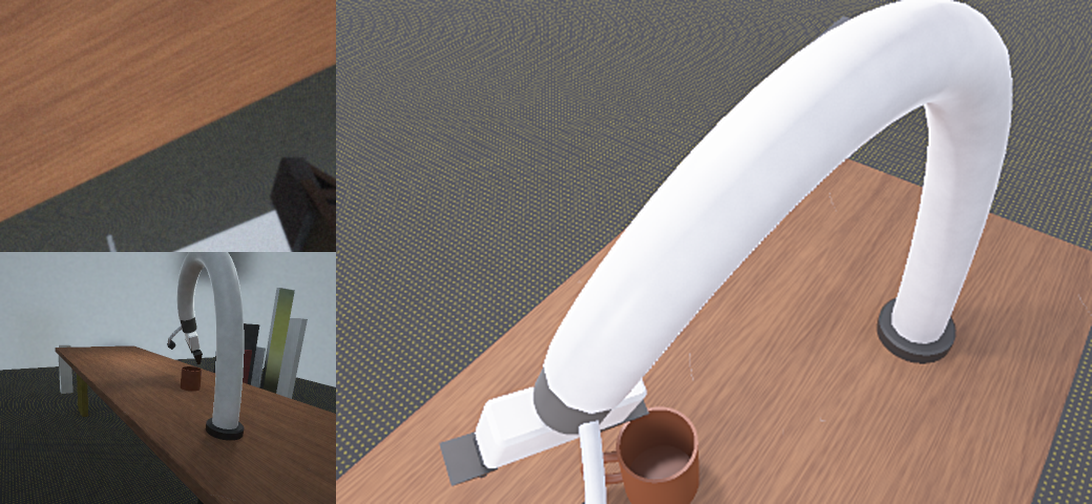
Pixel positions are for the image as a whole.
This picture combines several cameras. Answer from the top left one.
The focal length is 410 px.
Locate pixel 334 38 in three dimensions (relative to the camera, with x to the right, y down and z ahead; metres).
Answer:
(0.107, -0.057, 0.276)

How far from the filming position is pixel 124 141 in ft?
0.97

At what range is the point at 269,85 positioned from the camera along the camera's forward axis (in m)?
0.30

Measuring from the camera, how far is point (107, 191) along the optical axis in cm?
258.9

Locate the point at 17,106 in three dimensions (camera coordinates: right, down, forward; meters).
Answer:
(-0.084, -0.011, 0.221)

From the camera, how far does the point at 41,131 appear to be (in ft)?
0.81

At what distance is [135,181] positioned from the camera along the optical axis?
2607 millimetres

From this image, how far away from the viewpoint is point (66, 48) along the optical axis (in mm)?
198

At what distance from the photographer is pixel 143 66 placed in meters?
0.23

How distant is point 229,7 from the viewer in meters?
0.22

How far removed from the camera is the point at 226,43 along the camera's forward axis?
240 mm

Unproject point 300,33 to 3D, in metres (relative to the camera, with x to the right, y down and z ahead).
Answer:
(0.080, -0.057, 0.257)
